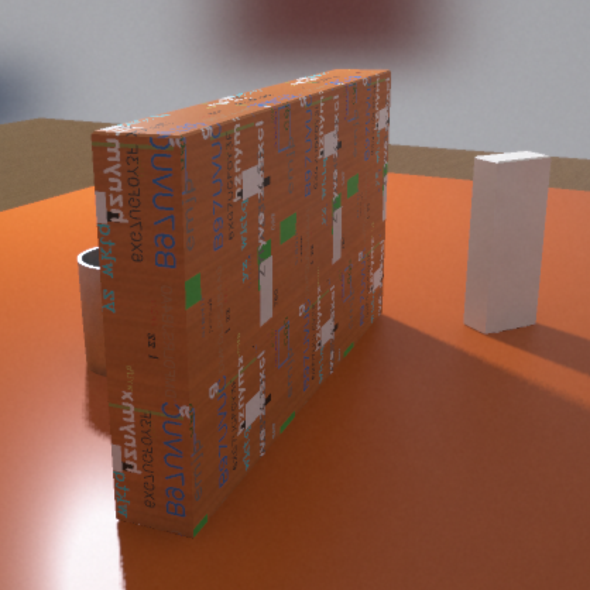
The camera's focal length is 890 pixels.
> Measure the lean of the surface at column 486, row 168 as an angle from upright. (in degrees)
1
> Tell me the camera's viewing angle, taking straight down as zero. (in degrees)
71
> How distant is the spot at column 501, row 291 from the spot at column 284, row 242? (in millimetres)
170
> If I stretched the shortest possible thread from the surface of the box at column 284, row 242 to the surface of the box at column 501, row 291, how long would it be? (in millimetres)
45
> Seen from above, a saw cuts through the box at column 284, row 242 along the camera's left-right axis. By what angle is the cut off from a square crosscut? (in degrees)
20
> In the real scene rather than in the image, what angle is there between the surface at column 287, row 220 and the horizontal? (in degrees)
90
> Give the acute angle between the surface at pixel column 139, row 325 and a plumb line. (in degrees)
0
